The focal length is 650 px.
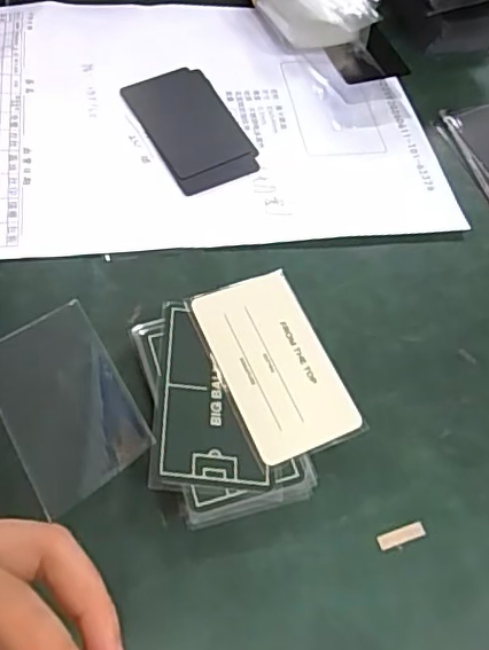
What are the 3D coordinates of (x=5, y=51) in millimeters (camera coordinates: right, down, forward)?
(-159, -181, 390)

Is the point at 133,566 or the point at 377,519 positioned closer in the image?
the point at 133,566

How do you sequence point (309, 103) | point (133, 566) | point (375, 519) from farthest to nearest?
point (309, 103) > point (375, 519) > point (133, 566)

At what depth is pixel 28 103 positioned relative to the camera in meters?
0.379

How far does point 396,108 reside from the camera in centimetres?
43.4

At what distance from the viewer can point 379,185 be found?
1.332 ft

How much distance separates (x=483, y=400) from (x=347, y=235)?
10.9cm

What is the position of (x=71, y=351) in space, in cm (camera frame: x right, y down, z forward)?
(-8.7, 1.2, 32.4)

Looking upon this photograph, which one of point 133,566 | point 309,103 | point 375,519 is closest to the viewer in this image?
point 133,566

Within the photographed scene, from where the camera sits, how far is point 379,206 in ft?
1.307

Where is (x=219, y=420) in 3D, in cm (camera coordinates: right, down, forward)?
(-1.3, 4.1, 31.3)

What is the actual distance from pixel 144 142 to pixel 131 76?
2.28 inches

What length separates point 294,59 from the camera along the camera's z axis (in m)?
0.441

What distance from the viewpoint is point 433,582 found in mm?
322

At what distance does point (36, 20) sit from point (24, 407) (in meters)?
0.267

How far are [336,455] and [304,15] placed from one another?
0.290m

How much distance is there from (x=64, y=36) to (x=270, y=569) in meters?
0.339

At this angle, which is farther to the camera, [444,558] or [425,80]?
[425,80]

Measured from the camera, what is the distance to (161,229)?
365 mm

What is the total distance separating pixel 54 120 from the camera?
0.378m

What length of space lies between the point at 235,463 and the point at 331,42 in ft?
0.997

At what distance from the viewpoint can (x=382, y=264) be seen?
0.381m

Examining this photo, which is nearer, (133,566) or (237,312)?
(133,566)
